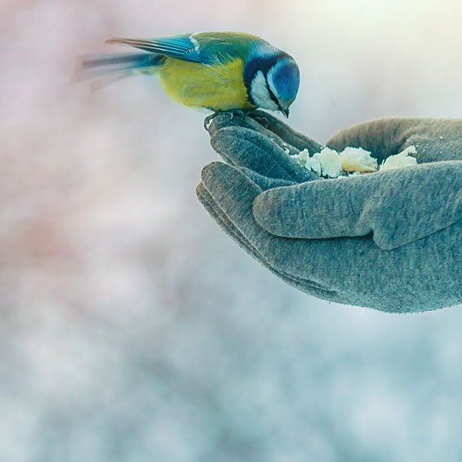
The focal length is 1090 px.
(1) The blue tit bird — depth? Report lengths in cm.
Solution: 55.4
(2) If I'm looking through this camera, how far away is the surface at <393, 294>? Report lengths in cm.
Solution: 42.0
(3) Estimate the camera's range to the surface at <401, 188>. Report lengths in cm.
Solution: 41.9
(4) How far is the surface at <450, 266> from where the picture was taken? Report lengths in cm.
Solution: 41.4
(5) From where this photo was taken, how far away is the surface at <385, 271>? Report lengths in cm.
Solution: 41.9
(6) The blue tit bird near <207, 69> from the surface at <385, 271>, distance? Report lengths in cm.
Solution: 18.6
(7) The surface at <450, 266> is how far from the surface at <401, 188>? Report lengths in cm.
Solution: 3.5
